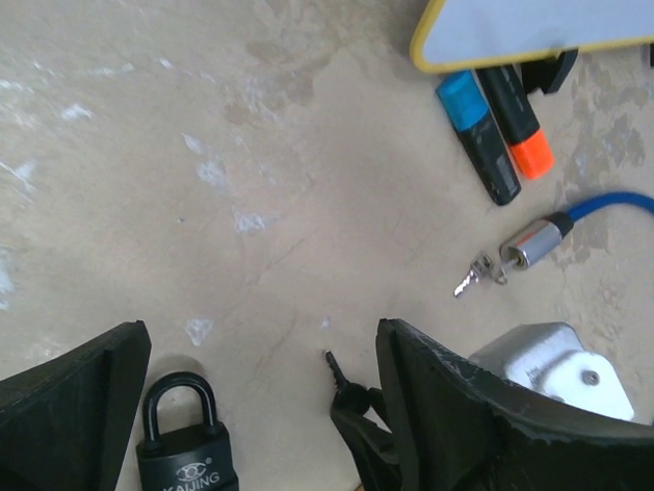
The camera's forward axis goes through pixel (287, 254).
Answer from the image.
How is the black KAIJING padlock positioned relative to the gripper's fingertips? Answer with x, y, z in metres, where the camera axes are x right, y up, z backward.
-0.050, -0.088, -0.099
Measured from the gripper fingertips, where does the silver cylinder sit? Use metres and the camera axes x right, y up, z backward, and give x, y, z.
0.197, 0.036, -0.190
